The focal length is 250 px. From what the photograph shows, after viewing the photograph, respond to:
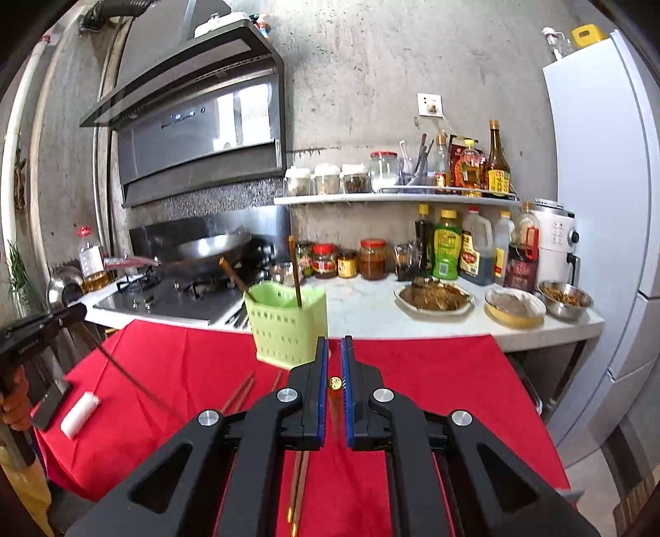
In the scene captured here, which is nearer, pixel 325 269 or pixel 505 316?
pixel 505 316

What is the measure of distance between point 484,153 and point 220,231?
1.06m

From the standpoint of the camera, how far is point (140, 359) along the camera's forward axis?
447 millimetres

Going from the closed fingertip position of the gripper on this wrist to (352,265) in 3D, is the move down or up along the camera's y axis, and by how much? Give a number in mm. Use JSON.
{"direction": "up", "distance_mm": 93}

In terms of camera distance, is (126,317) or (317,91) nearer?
(126,317)

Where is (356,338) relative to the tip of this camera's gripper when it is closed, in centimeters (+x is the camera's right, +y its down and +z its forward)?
(5.0, 8.6, 41.3)

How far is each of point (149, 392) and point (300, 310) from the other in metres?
0.35

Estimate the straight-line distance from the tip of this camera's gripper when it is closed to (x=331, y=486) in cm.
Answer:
22.9

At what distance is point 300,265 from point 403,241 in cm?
37.2

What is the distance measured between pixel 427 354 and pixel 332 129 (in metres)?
0.76

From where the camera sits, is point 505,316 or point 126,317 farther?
point 126,317

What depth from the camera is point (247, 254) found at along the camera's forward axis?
0.97 metres

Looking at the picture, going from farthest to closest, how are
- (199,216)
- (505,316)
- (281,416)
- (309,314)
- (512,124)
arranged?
(199,216) > (512,124) > (505,316) > (309,314) > (281,416)

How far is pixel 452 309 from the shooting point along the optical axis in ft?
1.90

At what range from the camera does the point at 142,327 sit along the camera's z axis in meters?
0.58

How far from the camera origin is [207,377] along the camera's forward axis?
0.42 m

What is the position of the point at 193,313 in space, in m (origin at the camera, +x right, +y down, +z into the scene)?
(-0.405, 0.090, 0.653)

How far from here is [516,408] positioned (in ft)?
0.95

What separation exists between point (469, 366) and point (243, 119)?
98.2cm

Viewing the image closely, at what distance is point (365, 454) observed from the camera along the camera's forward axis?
0.27m

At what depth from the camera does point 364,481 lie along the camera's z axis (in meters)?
0.23

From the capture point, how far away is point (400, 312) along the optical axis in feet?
2.08

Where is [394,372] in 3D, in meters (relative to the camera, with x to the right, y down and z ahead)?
(0.110, 0.160, 0.424)

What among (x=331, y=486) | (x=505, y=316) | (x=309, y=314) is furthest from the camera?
(x=505, y=316)

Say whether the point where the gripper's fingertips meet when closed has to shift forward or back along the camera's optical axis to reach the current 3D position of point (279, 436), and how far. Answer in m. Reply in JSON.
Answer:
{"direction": "back", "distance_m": 0.068}

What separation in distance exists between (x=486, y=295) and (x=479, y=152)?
1.558 ft

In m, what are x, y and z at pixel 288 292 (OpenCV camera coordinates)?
(-0.086, 0.019, 0.487)
